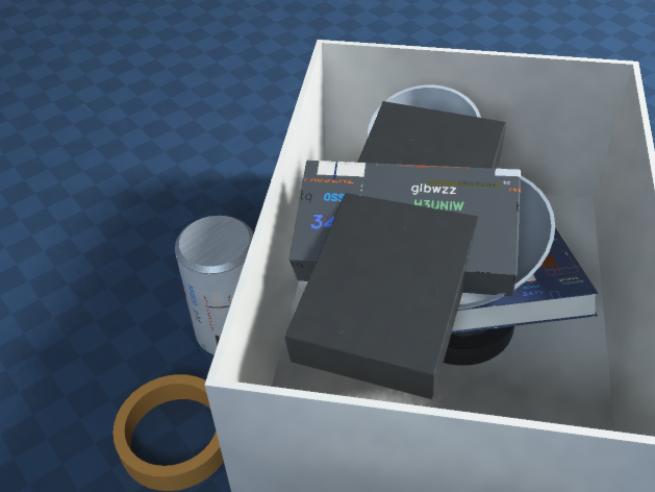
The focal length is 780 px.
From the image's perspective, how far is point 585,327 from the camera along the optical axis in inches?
28.34

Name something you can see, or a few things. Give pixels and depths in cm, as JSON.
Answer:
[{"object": "can", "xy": [211, 271], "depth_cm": 62.4}, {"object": "box", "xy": [394, 261], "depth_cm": 57.0}]

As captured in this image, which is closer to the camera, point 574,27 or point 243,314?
point 243,314

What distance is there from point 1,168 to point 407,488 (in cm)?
61.8

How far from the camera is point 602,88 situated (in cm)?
74.0

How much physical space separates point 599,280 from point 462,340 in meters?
0.17

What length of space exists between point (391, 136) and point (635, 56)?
54.0 centimetres

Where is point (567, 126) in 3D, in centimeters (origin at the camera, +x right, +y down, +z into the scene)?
(23.8, -11.8, 77.8)

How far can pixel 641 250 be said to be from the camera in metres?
0.62

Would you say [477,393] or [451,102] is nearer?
[477,393]

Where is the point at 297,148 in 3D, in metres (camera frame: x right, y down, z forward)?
(-0.027, -0.086, 0.688)

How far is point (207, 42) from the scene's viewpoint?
1076 mm

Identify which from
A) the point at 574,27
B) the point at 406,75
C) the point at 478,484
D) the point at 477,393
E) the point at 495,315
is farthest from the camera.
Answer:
the point at 574,27

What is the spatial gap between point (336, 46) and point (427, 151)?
0.18 m

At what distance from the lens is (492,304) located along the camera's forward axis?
2.057 ft

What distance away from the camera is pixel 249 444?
53.6cm

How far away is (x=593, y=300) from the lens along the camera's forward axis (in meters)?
0.63

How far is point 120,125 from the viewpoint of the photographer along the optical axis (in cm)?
95.2
